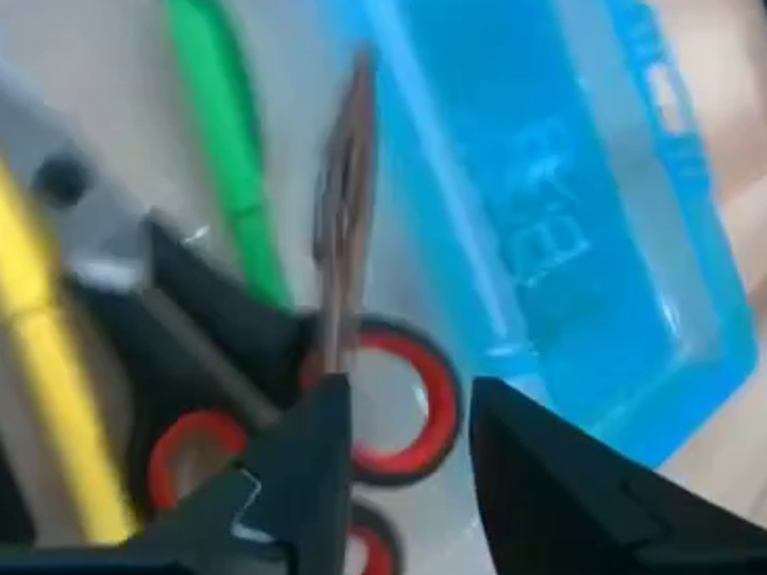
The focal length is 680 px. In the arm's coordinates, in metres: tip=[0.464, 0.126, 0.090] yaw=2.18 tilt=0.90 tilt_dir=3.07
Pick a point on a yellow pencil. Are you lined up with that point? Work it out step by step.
Yellow pencil: at (13, 302)
Going straight down, the gripper lands at: (221, 435)
Offset right in the picture ≈ -0.048 m
Offset up in the picture ≈ 0.026 m
Picture right, in the arm's axes = (cos(yaw), sin(yaw)) = (cos(2.18), sin(2.18)) = (-0.572, 0.820)
Picture up, in the arm's axes = (-sin(yaw), cos(yaw)) = (-0.820, -0.572)
Move = offset right * picture right + offset up * picture up = -0.048 * (-0.572, 0.820) + 0.026 * (-0.820, -0.572) = (0.006, -0.054) m
Goal = tip + move = (0.464, 0.126) + (0.006, -0.054) = (0.470, 0.072) m
Distance to move = sqrt(0.006^2 + (-0.054)^2) = 0.054 m
Lined up (within 0.02 m)? 0.054 >= 0.02, so no
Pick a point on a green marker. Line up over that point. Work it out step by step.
Green marker: at (216, 95)
Going straight down, the gripper lands at: (221, 435)
Offset right in the picture ≈ -0.007 m
Offset up in the picture ≈ 0.090 m
Picture right, in the arm's axes = (cos(yaw), sin(yaw)) = (cos(2.18), sin(2.18)) = (-0.572, 0.820)
Picture up, in the arm's axes = (-sin(yaw), cos(yaw)) = (-0.820, -0.572)
Move = offset right * picture right + offset up * picture up = -0.007 * (-0.572, 0.820) + 0.090 * (-0.820, -0.572) = (-0.070, -0.057) m
Goal = tip + move = (0.464, 0.126) + (-0.070, -0.057) = (0.394, 0.069) m
Distance to move = sqrt((-0.070)^2 + (-0.057)^2) = 0.090 m
Lined up to begin with (within 0.02 m)? 0.090 >= 0.02, so no
